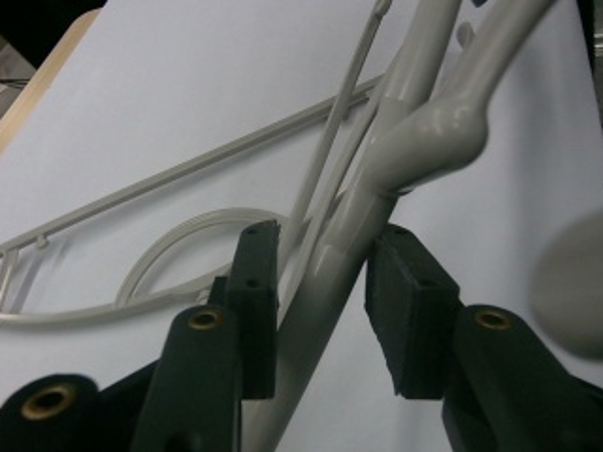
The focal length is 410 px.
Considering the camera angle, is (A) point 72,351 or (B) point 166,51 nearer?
(A) point 72,351

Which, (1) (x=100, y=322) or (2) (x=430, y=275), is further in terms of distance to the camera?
(1) (x=100, y=322)

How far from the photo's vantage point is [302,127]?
11.19 inches

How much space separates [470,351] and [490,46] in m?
0.06

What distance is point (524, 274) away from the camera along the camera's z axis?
0.622 ft

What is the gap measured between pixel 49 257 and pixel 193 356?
287 mm

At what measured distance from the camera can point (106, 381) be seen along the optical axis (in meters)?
0.23

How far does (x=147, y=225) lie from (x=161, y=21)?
279 millimetres

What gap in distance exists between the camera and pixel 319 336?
9.6 centimetres

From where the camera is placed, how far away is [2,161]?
15.26 inches

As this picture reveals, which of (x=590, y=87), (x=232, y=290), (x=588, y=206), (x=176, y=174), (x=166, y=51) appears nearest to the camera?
(x=232, y=290)

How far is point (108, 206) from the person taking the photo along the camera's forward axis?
283mm

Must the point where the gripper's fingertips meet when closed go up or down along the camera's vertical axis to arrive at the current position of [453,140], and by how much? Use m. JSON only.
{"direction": "up", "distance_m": 0.022}

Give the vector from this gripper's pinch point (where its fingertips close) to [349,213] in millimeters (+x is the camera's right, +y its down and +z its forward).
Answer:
(4, -9, -20)

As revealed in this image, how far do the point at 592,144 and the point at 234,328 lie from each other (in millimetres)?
224

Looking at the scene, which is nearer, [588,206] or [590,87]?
[588,206]

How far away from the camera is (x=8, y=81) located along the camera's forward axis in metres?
1.45

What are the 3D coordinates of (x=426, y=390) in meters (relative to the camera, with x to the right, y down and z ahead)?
(0.024, 0.032, 0.080)

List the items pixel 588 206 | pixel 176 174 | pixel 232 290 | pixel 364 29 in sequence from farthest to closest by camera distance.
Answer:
pixel 364 29 → pixel 176 174 → pixel 588 206 → pixel 232 290

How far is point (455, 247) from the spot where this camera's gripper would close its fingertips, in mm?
117

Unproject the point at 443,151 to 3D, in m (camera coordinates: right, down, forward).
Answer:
(0.026, -0.013, 0.074)

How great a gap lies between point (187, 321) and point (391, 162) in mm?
50

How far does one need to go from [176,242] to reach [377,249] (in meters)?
0.18

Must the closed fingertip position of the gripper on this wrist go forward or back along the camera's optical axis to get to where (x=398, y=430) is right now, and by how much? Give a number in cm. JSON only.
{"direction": "forward", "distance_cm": 5.9}

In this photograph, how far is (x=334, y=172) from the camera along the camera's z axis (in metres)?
0.25

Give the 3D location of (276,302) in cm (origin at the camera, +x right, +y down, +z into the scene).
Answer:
(-0.5, 1.5, 8.2)

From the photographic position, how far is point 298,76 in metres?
0.32
